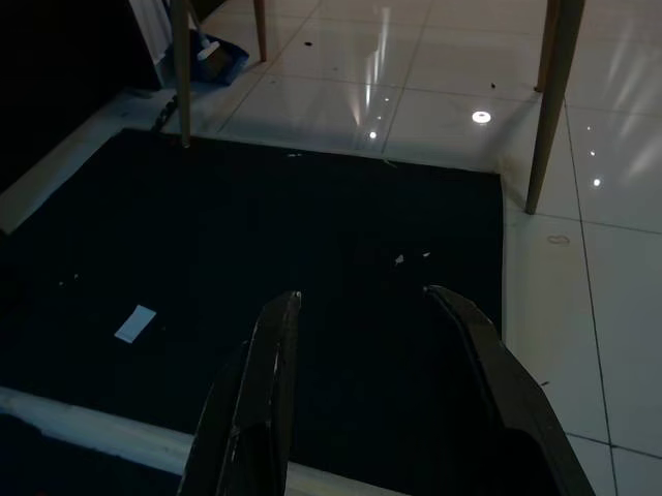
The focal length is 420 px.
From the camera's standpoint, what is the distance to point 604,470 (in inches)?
27.58

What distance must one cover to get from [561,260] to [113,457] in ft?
3.32

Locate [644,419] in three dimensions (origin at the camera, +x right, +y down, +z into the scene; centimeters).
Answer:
(55.7, 31.5, 75.0)

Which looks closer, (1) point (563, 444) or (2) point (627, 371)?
(1) point (563, 444)

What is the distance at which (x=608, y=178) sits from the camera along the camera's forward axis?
1.15 metres

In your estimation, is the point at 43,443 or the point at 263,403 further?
the point at 43,443

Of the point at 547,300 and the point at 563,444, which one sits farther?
the point at 547,300

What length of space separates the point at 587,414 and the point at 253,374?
883mm

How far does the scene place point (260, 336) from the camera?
8.8cm

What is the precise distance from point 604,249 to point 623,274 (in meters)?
0.07

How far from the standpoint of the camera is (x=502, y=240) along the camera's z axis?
3.361 ft

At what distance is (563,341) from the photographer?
0.85 m

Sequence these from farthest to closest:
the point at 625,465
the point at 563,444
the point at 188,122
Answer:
the point at 188,122, the point at 625,465, the point at 563,444

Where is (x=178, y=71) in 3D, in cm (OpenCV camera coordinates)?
(-42.8, -47.7, 118.5)

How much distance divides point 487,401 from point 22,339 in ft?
3.72

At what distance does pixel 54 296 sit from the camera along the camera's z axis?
3.293ft

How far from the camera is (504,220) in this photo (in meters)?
1.07

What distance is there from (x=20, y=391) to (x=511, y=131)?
4.706ft

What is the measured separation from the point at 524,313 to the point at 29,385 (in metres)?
1.04

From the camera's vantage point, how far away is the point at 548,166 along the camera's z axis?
119.5cm

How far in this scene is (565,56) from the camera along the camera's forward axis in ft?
2.73

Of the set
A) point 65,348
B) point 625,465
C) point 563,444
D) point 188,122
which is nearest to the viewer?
point 563,444

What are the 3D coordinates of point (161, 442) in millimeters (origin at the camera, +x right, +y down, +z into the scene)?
(-309, 368, 769)
